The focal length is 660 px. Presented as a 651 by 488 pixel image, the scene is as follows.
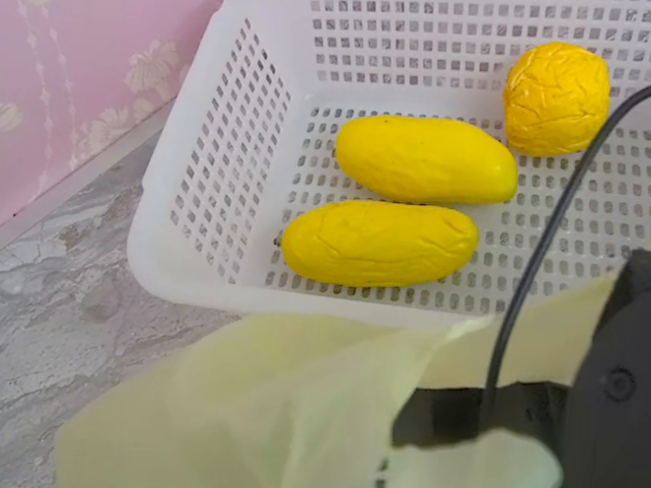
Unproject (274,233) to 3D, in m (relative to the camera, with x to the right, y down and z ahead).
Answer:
(-0.035, -0.009, 0.468)

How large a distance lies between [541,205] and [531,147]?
0.125 feet

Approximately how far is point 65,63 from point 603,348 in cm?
46.2

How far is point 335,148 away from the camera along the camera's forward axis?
1.634 feet

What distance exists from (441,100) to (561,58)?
99 millimetres

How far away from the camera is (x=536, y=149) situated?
44.6 cm

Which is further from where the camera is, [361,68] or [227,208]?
[361,68]

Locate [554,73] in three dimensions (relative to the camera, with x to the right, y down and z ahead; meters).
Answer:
(0.148, -0.104, 0.421)

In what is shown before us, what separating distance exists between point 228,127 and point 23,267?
19.0cm

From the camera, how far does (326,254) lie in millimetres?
406

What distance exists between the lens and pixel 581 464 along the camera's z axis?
13.1 cm

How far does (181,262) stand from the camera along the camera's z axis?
37.7 centimetres

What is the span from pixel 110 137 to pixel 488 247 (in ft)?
1.069

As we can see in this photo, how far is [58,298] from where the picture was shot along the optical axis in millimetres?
478

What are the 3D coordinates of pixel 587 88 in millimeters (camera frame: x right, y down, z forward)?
(167, -94, 416)

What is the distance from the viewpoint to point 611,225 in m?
0.440

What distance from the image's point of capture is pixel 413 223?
0.404m

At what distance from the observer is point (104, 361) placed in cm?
44.9

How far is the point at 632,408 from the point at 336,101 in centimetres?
41.8
